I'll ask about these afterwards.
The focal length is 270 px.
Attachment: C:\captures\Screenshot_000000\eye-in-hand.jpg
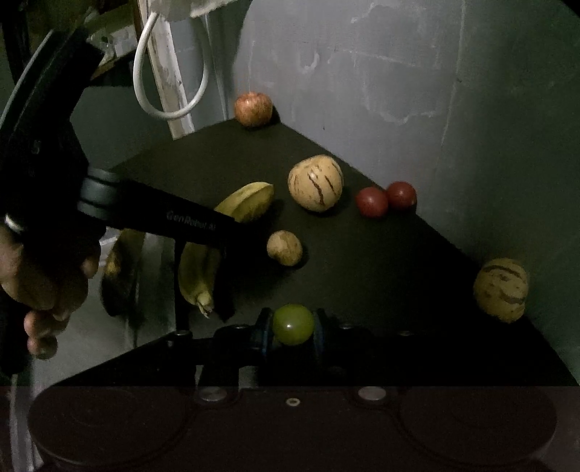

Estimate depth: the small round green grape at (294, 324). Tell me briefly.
The depth is 13.4 cm.
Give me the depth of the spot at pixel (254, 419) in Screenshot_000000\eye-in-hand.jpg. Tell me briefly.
I'd estimate 4.7 cm.
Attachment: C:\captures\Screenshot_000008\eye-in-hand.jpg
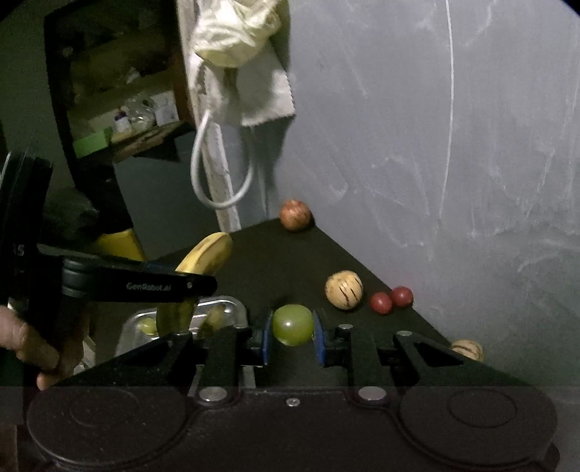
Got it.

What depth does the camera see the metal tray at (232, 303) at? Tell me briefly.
It's 39.6 cm away.
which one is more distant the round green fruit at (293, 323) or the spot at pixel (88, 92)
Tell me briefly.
The spot at pixel (88, 92), I'd say.
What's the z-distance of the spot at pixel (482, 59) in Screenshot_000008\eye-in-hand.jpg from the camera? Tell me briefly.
The camera is 15.1 cm from the spot at pixel (482, 59) in Screenshot_000008\eye-in-hand.jpg.
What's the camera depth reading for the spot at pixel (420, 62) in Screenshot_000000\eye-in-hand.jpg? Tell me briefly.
16.8 cm.
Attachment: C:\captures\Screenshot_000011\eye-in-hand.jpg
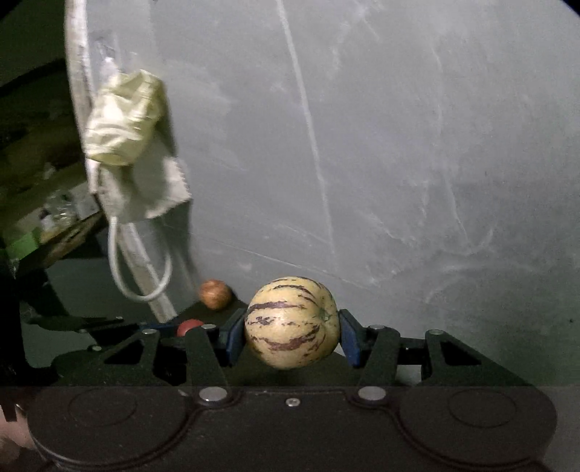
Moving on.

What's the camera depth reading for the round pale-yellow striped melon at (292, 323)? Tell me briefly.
The camera is 11.2 cm from the round pale-yellow striped melon at (292, 323).
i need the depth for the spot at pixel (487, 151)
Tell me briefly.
It's roughly 14.7 cm from the lens.
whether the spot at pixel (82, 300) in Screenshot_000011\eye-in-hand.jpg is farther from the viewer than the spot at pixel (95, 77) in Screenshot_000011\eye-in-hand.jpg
Yes.
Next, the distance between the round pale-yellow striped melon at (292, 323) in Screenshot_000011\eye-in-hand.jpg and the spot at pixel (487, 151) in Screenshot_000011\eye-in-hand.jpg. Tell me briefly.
Best guess: 17.3 cm.
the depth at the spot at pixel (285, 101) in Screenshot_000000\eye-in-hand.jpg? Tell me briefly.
38.0 cm, roughly.
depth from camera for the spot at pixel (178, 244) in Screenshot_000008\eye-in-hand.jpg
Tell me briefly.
Looks like 121.7 cm.
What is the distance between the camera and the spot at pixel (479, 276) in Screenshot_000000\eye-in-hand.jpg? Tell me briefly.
The spot at pixel (479, 276) in Screenshot_000000\eye-in-hand.jpg sits about 17.5 cm away.
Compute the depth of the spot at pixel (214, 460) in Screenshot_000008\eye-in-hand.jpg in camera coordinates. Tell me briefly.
Maybe 3.5 cm.
